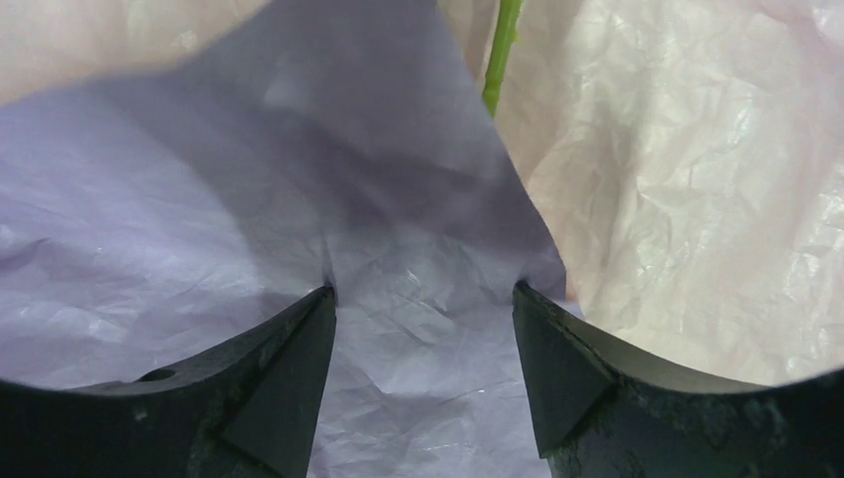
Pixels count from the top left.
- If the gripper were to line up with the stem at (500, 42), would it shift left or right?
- Right, that's it.
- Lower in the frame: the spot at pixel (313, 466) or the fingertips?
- The spot at pixel (313, 466) is lower in the frame.
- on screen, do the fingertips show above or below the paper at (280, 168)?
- In the photo, the fingertips are below the paper at (280, 168).
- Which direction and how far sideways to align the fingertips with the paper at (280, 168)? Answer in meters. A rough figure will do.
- I'd say 0.05 m left.
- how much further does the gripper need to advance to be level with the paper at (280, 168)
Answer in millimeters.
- Approximately 24 mm.
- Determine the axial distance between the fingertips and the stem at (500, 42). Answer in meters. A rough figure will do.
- Close to 0.03 m.
